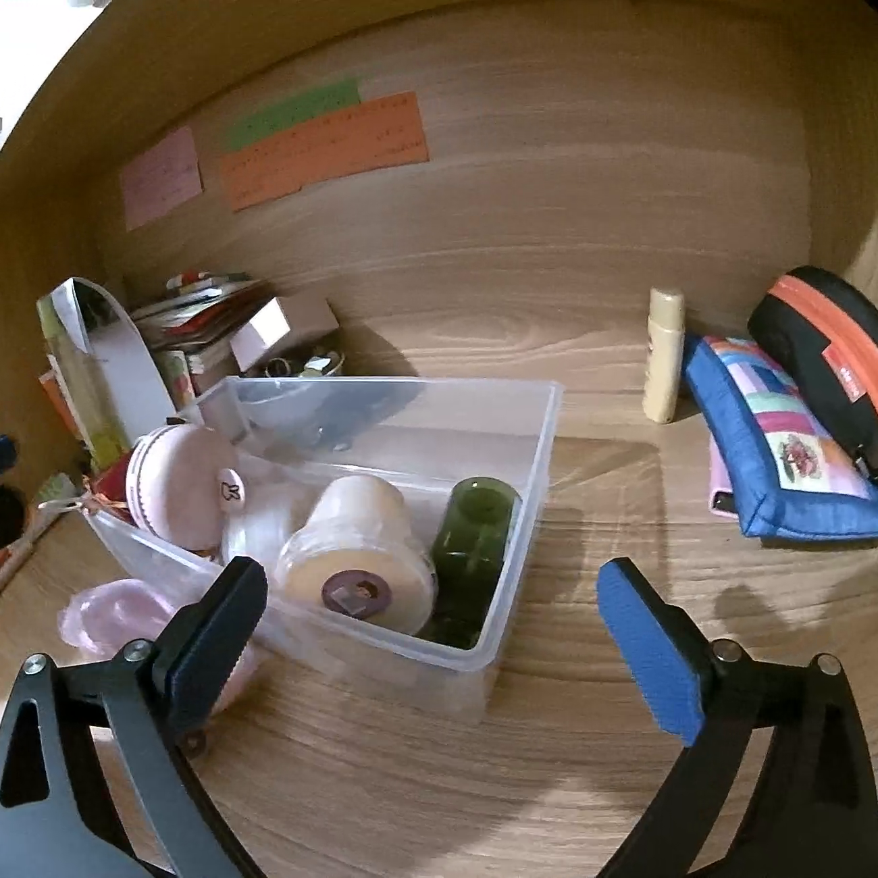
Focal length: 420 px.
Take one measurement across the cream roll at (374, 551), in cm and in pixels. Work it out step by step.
Real size ~ 5.6 cm
Edges: (295, 532), (430, 565)
Size in the image = sqrt((430 - 295)**2 + (565 - 532)**2) = 139 px
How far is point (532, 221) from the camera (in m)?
0.280
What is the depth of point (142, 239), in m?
0.371
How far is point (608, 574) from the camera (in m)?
0.103
